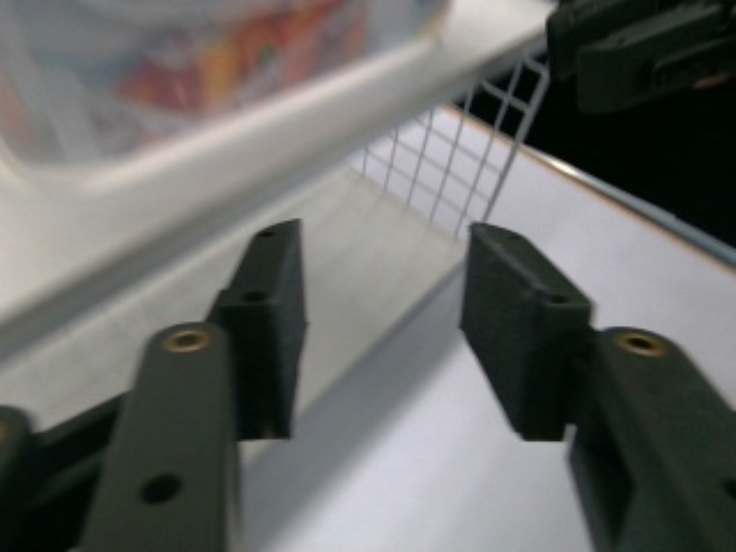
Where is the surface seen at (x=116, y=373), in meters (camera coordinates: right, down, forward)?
(-0.154, 0.060, 0.299)

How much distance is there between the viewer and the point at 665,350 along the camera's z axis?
0.073 m

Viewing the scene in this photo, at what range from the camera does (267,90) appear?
0.554ft

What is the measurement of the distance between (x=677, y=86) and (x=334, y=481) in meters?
0.251

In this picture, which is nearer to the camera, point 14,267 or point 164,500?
point 164,500

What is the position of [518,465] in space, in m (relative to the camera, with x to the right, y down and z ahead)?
(0.094, 0.118, 0.313)

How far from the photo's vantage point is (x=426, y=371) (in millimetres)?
346

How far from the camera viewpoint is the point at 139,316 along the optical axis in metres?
0.326

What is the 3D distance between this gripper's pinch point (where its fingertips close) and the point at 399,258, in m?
0.281

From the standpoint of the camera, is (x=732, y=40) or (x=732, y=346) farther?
(x=732, y=346)

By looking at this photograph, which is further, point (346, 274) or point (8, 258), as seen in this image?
point (346, 274)

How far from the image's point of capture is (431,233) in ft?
1.370

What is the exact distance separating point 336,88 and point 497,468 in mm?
243

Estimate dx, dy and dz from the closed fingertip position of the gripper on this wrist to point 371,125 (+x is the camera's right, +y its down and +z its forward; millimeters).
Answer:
(-5, -62, 68)

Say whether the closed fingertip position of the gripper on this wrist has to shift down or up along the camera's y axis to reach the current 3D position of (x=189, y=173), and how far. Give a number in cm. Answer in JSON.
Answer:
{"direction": "up", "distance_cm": 3.9}

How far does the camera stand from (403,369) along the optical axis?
0.345m

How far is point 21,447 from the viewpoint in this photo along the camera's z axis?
58 millimetres

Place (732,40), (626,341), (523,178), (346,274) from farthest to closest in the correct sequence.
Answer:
(523,178), (346,274), (732,40), (626,341)

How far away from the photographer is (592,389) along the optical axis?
7.4 cm

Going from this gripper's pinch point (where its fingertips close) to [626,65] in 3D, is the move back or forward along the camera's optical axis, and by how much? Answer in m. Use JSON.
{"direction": "forward", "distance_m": 0.050}

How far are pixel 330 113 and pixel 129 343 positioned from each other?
0.712 feet

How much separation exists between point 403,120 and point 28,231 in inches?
5.23

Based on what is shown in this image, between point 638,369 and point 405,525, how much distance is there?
249 mm

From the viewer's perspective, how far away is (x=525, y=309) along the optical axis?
84mm

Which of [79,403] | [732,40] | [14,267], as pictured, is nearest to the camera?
[14,267]

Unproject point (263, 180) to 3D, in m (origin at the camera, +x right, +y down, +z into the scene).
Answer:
(-0.033, -0.030, 0.156)

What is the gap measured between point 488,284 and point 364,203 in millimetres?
337
